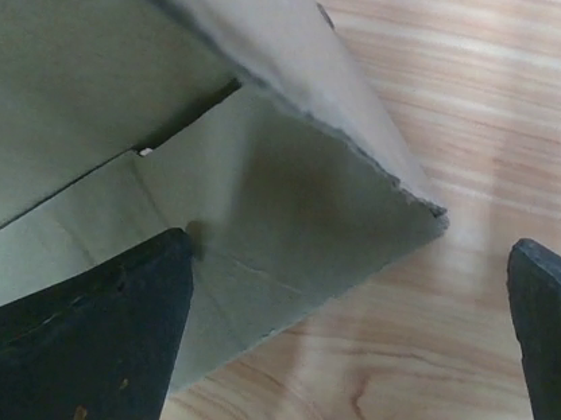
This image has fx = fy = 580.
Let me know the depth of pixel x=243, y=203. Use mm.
About 154 millimeters

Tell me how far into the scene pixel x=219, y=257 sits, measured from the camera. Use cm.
About 15.9 centimeters

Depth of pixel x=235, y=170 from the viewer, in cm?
About 15.2 centimeters

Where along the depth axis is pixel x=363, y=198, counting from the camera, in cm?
About 14.9 centimeters

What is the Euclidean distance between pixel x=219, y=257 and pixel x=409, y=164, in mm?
About 56 millimeters

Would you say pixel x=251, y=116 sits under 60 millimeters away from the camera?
No

